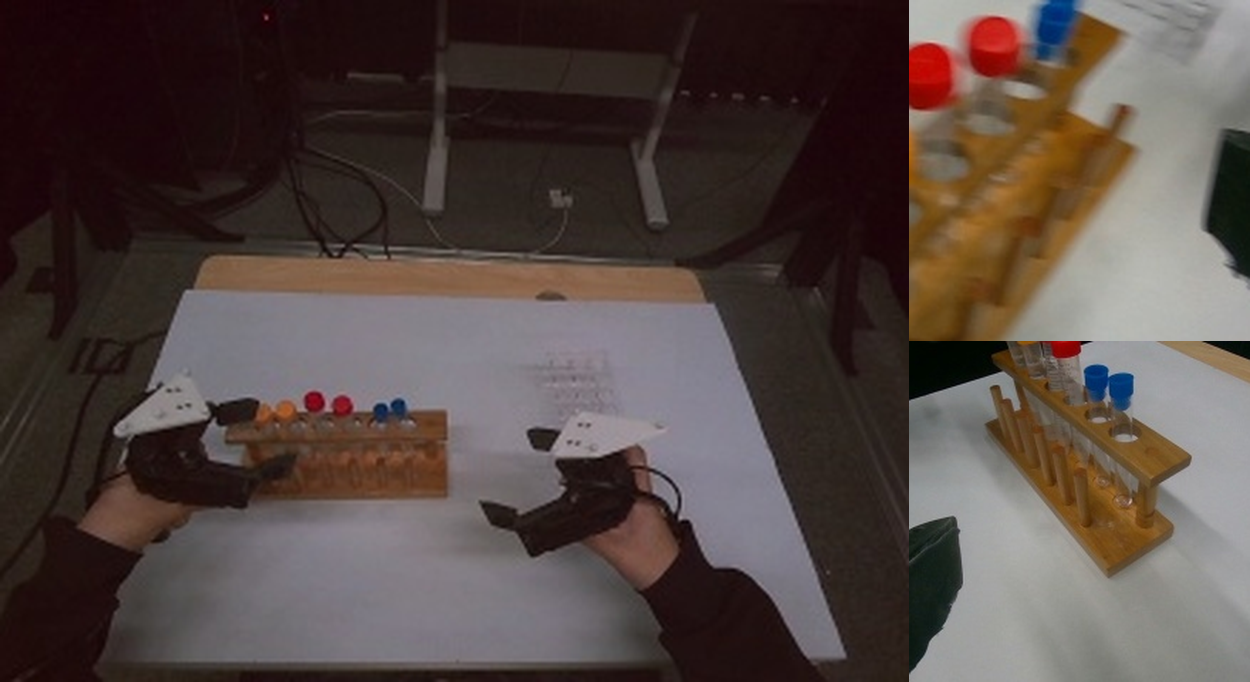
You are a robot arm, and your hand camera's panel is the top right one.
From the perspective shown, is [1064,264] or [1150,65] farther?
[1150,65]

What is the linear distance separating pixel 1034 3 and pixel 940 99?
313 mm

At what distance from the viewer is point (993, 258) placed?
22.9cm

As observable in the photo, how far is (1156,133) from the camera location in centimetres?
34.0

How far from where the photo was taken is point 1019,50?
0.512 ft

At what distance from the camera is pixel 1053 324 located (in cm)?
23.3

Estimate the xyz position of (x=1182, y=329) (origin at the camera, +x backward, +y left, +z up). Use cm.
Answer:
(-25.1, -4.8, -7.8)

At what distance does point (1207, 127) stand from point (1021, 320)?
20.3 cm

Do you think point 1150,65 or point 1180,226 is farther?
point 1150,65

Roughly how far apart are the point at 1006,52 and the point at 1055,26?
0.131 feet

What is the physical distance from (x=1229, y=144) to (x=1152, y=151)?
235mm

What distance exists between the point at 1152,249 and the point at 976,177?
5.39 inches

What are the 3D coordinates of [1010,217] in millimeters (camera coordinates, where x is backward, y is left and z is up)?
(-247, 37, -25)

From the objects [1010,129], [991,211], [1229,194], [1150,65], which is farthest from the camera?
[1150,65]

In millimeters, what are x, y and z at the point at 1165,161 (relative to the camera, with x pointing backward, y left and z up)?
(-324, -54, 6)

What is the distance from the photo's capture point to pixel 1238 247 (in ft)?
0.31

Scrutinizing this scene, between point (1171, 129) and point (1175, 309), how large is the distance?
13.6cm

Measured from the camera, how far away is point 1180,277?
0.27 m

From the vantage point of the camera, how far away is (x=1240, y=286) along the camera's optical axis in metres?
0.28

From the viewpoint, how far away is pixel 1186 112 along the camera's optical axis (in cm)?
36.3

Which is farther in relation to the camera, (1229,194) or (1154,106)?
(1154,106)

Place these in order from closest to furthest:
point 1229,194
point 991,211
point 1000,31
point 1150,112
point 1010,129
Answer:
point 1229,194, point 1000,31, point 1010,129, point 991,211, point 1150,112

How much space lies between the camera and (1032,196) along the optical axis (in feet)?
0.85
